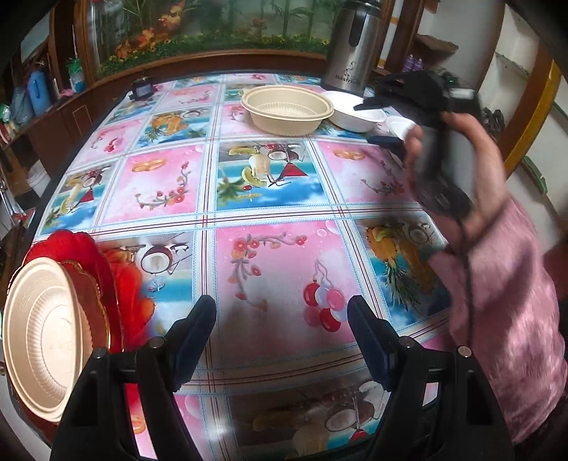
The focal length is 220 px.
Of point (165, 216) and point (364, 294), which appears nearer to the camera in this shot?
point (364, 294)

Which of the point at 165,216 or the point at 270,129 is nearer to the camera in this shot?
the point at 165,216

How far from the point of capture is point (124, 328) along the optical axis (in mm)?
139

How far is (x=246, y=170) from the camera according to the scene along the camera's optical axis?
9.97 inches

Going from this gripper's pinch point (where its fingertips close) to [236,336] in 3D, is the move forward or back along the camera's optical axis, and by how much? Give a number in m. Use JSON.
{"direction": "forward", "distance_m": 0.022}

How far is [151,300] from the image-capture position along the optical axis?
6.21 inches

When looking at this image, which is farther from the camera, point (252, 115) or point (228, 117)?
point (228, 117)

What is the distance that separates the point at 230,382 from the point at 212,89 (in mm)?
553

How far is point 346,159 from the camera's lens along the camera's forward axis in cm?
28.9

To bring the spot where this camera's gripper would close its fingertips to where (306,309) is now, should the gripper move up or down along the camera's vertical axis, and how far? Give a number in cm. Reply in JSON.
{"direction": "down", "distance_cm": 2.1}

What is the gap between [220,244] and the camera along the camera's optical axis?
195 millimetres

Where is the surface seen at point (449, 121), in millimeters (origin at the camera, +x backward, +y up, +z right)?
(-116, 95, 133)

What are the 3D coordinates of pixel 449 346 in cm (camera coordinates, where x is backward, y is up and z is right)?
(-15.0, -10.6, 16.7)

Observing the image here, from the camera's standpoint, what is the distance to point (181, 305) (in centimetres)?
16.0

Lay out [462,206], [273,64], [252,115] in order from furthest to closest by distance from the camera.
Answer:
[273,64]
[252,115]
[462,206]

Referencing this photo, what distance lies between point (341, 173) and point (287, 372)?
0.237m

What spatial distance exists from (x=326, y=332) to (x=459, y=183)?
13.9cm

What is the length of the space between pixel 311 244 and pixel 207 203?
0.116m

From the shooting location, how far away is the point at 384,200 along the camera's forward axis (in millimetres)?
254

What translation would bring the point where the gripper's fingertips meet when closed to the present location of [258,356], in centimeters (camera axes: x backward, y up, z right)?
(-1.5, -5.2, -1.6)

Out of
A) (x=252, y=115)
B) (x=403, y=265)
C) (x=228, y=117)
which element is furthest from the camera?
(x=228, y=117)

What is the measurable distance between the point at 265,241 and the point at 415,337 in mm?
168

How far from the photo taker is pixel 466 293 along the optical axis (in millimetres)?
116

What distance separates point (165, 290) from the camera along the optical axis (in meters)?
0.165

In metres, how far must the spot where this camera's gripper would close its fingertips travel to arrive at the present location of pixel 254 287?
0.051

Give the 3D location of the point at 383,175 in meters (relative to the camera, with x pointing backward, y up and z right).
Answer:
(-0.284, 0.095, 0.149)

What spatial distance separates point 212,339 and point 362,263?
14.9cm
